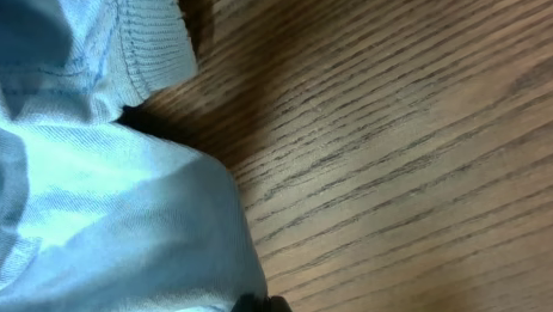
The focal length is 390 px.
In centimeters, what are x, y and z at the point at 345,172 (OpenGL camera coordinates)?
(2.3, -0.6, -12.8)

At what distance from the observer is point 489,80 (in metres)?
0.111

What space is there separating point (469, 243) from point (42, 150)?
15.0 cm

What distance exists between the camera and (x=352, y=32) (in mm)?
104

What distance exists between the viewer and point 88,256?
13.0 cm

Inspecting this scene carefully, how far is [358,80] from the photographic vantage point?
0.111m

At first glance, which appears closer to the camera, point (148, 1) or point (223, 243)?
point (148, 1)

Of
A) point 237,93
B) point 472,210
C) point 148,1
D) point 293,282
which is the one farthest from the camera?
point 293,282

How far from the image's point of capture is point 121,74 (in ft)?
0.321

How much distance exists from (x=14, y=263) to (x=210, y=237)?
0.076 meters

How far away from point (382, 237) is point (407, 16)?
0.256ft

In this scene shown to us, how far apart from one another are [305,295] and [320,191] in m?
0.056

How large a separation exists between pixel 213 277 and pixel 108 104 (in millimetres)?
59

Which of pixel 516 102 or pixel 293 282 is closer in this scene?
pixel 516 102

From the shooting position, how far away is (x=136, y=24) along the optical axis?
0.305 ft

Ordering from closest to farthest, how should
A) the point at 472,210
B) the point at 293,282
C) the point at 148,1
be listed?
1. the point at 148,1
2. the point at 472,210
3. the point at 293,282

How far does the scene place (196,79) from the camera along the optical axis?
0.365ft

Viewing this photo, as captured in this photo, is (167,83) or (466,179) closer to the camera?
(167,83)

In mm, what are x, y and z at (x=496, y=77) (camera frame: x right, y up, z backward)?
(61, 22, -110)

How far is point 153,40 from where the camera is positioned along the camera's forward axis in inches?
3.78

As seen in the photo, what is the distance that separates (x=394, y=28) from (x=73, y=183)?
106 mm

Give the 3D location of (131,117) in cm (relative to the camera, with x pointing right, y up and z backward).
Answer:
(-4.5, 1.2, -11.8)

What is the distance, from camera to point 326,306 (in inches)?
6.52
